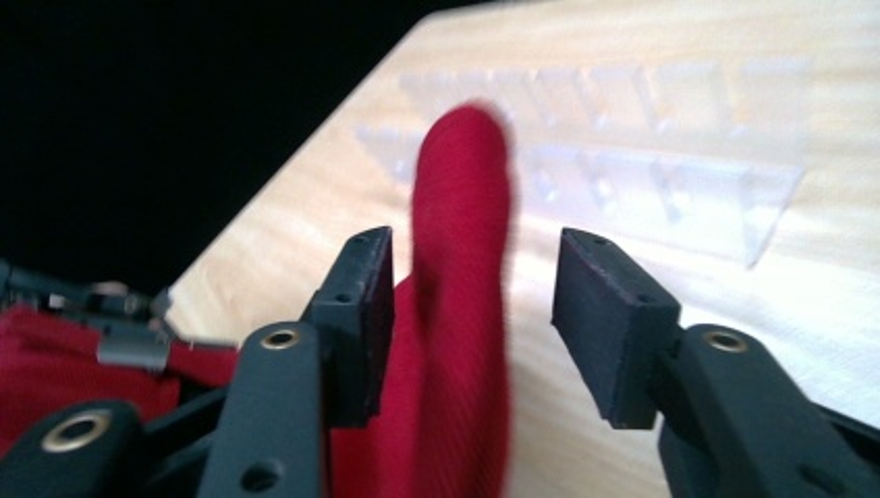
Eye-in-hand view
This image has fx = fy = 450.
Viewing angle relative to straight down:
49°
